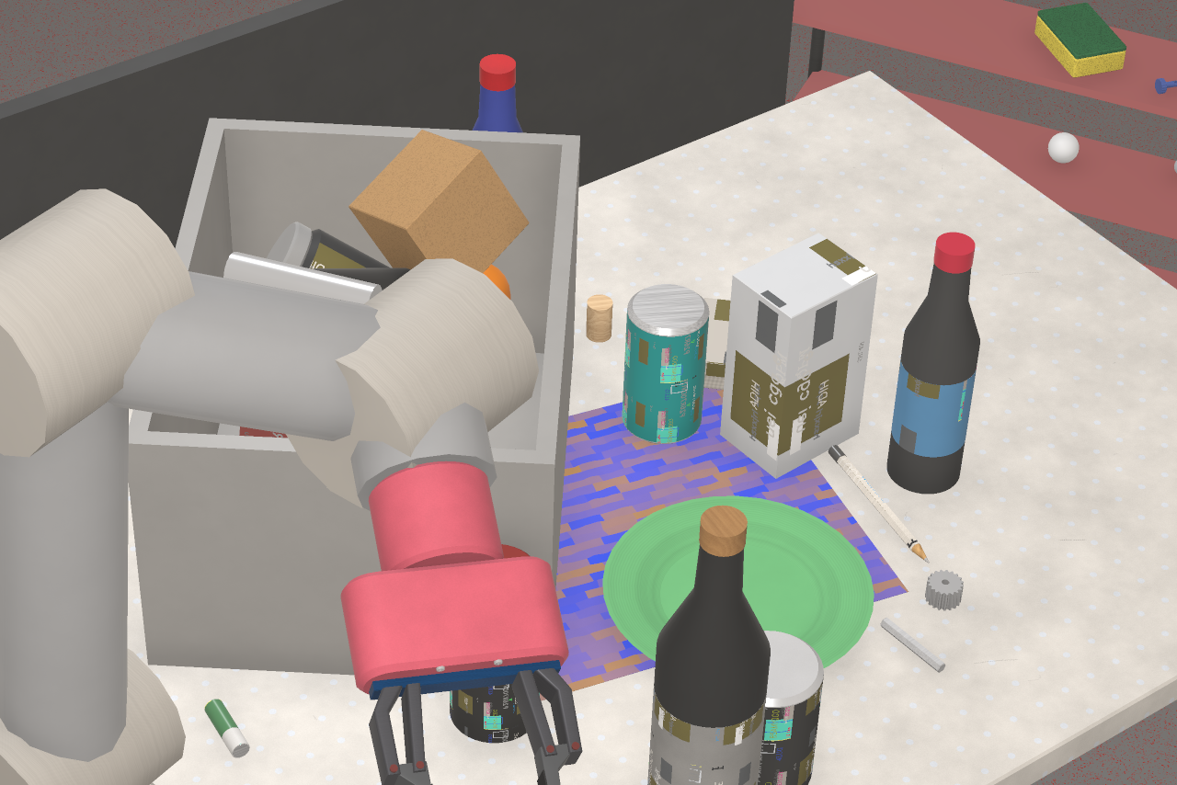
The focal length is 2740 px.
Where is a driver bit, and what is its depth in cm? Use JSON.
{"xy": [912, 644], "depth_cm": 208.0}
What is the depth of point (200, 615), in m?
2.02
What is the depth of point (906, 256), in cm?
246.4
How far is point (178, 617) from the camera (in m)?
2.02
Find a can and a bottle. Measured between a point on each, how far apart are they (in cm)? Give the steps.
Can: at (665, 363), depth ≈ 219.8 cm
Bottle: at (711, 670), depth ≈ 178.7 cm
Difference across the image ≈ 20.5 cm
Depth difference = 219.8 - 178.7 = 41.1 cm
Total distance = √(difference across the image² + depth difference²) = √(20.5² + 41.1²) = 45.9 cm
